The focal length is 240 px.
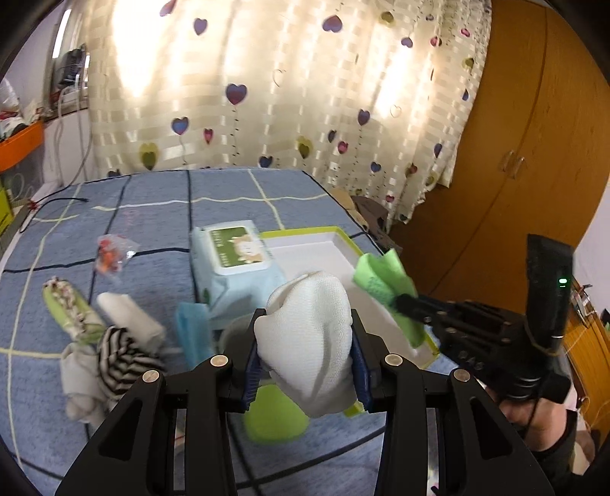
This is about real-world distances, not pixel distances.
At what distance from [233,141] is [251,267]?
539 millimetres

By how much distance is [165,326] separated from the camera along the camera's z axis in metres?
0.232

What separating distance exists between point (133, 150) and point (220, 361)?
63.1 cm

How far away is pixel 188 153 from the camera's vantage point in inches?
20.34

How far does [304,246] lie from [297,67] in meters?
0.513

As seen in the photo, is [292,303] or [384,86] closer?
[292,303]

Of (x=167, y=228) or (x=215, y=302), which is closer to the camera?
(x=215, y=302)

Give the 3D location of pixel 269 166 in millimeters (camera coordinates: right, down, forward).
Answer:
(-104, -277, 687)

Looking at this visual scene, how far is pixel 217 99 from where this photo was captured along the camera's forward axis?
49.9 cm

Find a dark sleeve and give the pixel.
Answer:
(553, 458)

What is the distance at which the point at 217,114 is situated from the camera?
0.529 metres

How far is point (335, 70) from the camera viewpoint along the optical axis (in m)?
0.512

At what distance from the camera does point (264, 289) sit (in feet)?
0.801

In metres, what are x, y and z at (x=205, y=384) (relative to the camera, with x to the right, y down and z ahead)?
(-0.031, 0.040, 0.061)

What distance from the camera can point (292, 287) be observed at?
0.356ft

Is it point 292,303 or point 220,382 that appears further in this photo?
point 292,303

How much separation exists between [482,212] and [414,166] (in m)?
0.350

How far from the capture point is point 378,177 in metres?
0.936
